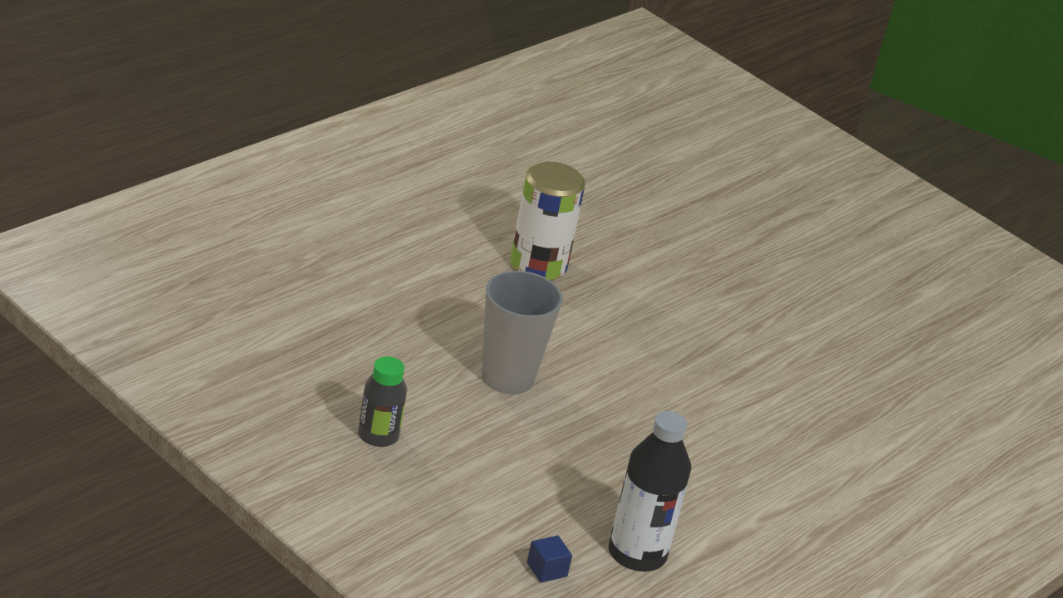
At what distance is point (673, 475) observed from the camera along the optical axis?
2.073m

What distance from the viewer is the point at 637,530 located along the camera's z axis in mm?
2109

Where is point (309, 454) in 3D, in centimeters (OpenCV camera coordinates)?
(-21.8, 15.3, 219.6)

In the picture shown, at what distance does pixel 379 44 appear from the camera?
4.659 metres

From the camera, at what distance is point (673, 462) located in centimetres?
207.1

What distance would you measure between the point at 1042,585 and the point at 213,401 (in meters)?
0.846

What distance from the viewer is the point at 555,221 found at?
2448mm

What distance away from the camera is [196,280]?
7.863ft

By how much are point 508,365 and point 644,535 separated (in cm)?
27.6

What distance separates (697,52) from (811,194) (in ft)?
1.114

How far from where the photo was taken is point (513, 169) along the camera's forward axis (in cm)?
267.8

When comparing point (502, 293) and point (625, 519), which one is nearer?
point (625, 519)

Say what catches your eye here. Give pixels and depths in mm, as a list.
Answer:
- bottle (652, 496): 2082 mm
- cup (517, 329): 2264 mm

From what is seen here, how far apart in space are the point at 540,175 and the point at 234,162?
0.383 metres

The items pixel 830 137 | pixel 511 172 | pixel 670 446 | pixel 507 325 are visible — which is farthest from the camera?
pixel 830 137

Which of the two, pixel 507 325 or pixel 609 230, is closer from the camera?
pixel 507 325

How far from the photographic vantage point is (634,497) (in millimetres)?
2093

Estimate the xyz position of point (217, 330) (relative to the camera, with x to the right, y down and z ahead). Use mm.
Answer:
(-328, 33, 2332)
